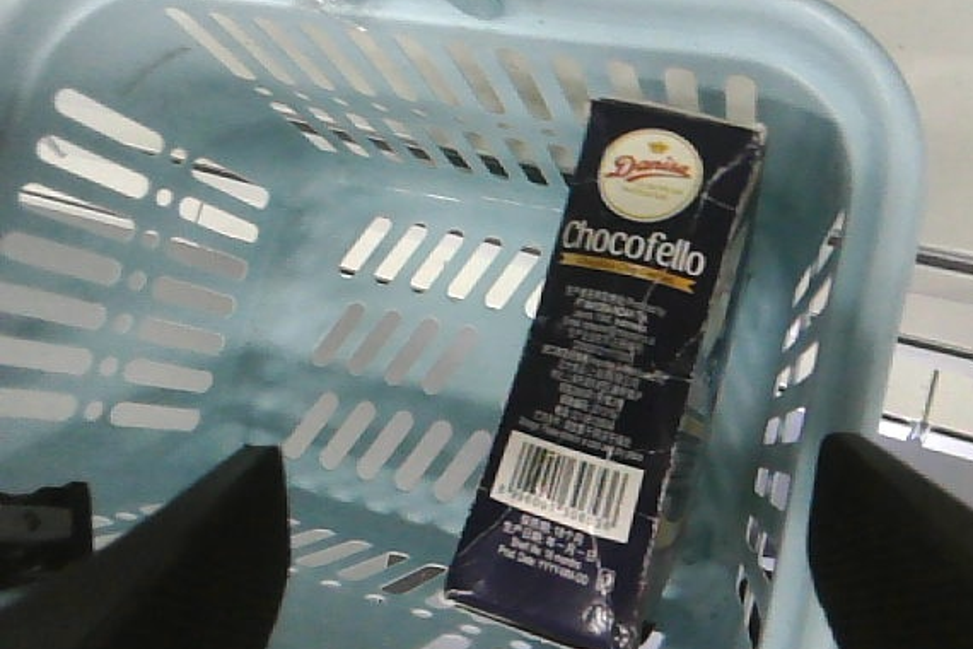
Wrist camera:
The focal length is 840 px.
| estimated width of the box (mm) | 38 |
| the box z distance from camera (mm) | 176 |
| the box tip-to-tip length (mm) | 117 |
